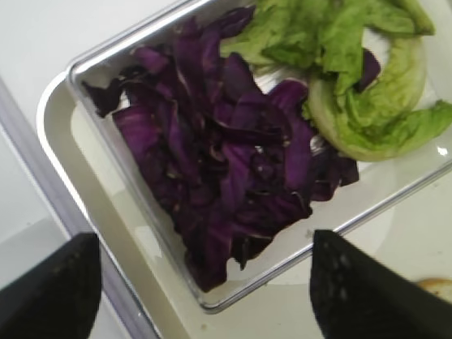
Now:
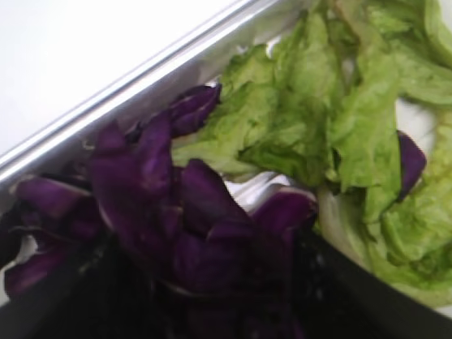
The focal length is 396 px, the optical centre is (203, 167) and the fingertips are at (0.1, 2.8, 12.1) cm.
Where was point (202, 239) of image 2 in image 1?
[233, 105]
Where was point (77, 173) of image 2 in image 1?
[165, 51]
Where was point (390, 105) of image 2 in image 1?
[359, 24]
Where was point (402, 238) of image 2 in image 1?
[358, 111]
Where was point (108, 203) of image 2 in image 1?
[183, 69]
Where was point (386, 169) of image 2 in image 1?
[352, 64]
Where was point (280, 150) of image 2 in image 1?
[288, 46]
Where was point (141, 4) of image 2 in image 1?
out of view
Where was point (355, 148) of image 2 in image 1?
[334, 47]
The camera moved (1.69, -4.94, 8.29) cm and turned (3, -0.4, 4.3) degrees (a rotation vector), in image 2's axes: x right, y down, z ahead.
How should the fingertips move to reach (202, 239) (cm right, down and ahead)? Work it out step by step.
Same point in image 1: (233, 105)
Lens distortion: small
Corrected for the turn = (233, 105) rotated by (-3, 0.4, -4.3) degrees = (232, 124)
Shift in y = 124 - 239 = -115 px
Pixels from centre = 124 - 167 = -43 px
Depth = (focal length * move down - pixels from centre * move ahead) / shift = (396 * (-4.94) - (-43) * 8.29) / (-115) = (-1956.24 - (-356.47)) / (-115) = -1599.77 / (-115) = 13.9 cm
Right of the camera = (x - centre x) * depth / focal length = (202 - 203) * 13.9 / 396 = 0.0 cm
Down from the camera = (y - centre y) * depth / focal length = (239 - 167) * 13.9 / 396 = 2.5 cm
From the fingertips = (right, down, depth) - fingertips = (0.0, 2.5, 13.9) - (0.1, 2.8, 12.1) = (-0.1, -0.3, 1.8) cm
If I closed now, would that point be between the fingertips? no
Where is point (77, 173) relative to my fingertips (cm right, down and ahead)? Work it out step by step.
Same point in image 1: (165, 51)
Lens distortion: small
Corrected for the turn = (165, 51) rotated by (-3, 0.4, -4.3) degrees = (161, 76)
Shift in y = 76 - 173 = -97 px
Pixels from centre = 76 - 167 = -91 px
Depth = (focal length * move down - pixels from centre * move ahead) / shift = (396 * (-4.94) - (-91) * 8.29) / (-97) = (-1956.24 - (-754.39)) / (-97) = -1201.85 / (-97) = 12.4 cm
Right of the camera = (x - centre x) * depth / focal length = (77 - 203) * 12.4 / 396 = -3.9 cm
Down from the camera = (y - centre y) * depth / focal length = (173 - 167) * 12.4 / 396 = 0.2 cm
From the fingertips = (right, down, depth) - fingertips = (-3.9, 0.2, 12.4) - (0.1, 2.8, 12.1) = (-4.0, -2.6, 0.3) cm
If I closed now, would that point be between the fingertips? no
